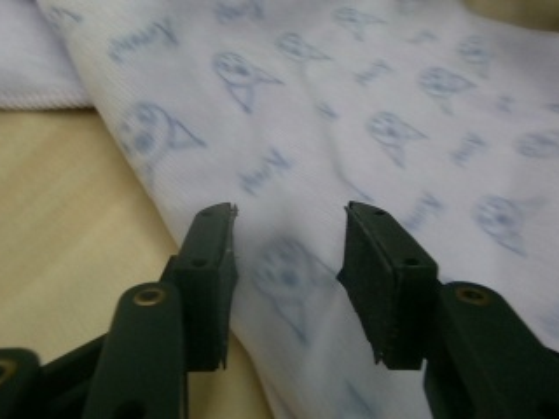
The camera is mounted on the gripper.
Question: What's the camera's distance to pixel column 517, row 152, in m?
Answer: 0.203m

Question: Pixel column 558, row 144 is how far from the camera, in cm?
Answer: 21.8cm

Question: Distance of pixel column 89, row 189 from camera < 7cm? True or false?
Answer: false

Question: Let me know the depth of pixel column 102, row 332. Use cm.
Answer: 10.5cm

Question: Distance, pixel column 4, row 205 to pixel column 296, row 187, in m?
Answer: 0.095m

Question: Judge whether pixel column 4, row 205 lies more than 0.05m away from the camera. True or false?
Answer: true

